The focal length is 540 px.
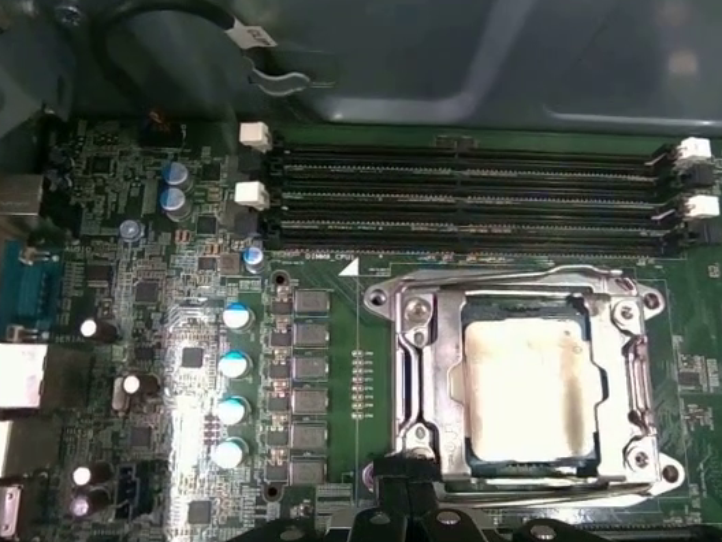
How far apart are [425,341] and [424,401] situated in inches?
0.75

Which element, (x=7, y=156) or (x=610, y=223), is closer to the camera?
(x=7, y=156)

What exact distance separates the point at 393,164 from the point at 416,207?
18 millimetres

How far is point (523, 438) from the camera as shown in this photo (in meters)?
0.166

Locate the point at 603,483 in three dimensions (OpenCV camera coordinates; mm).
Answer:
(77, 67, 167)

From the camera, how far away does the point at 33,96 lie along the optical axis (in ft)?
0.454

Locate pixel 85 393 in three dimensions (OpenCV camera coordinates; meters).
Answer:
(-0.087, 0.039, 0.171)

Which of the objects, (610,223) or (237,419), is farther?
(610,223)

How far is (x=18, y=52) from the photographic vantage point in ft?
0.424

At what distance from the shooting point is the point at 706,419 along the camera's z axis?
178mm

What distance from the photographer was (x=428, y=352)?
0.173m

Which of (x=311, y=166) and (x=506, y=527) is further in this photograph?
(x=311, y=166)

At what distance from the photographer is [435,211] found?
18.8cm

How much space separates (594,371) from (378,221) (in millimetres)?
87

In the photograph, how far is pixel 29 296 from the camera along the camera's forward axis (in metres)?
0.169

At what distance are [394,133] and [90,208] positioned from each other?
0.356 ft

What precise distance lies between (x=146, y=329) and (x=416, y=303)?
0.289ft

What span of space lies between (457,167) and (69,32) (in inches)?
4.92

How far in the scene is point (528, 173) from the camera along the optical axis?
0.193 metres

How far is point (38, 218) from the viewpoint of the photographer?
0.161 metres

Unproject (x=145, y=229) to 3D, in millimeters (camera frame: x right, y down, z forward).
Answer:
(-73, -14, 185)
